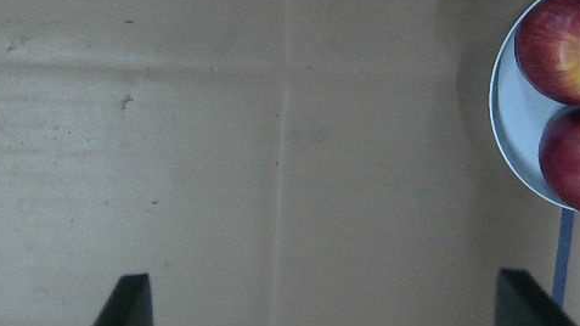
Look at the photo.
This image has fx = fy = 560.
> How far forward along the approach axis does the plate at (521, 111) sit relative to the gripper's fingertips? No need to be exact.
27 centimetres ahead.
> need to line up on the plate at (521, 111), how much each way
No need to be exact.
Approximately 17 centimetres to the right and 1 centimetre up.
